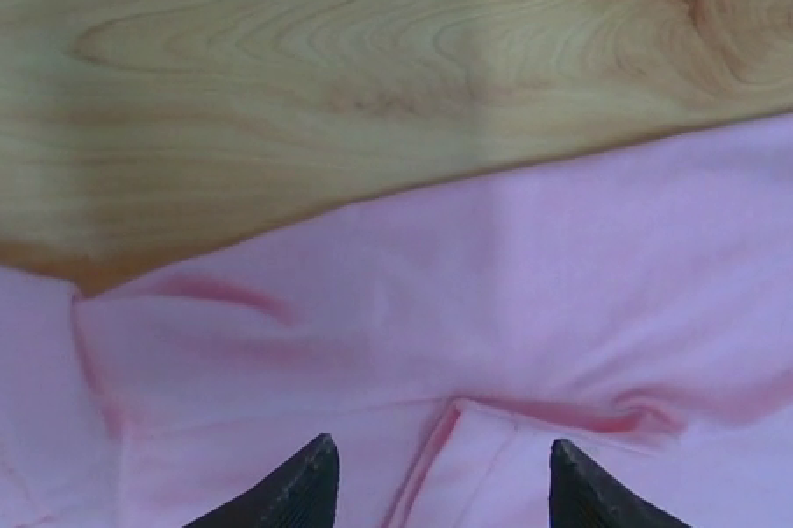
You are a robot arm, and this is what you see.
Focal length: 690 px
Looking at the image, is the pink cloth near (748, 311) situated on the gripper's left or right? right
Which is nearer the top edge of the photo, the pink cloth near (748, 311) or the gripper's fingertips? the pink cloth near (748, 311)
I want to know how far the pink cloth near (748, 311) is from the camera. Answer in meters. ~0.243 metres
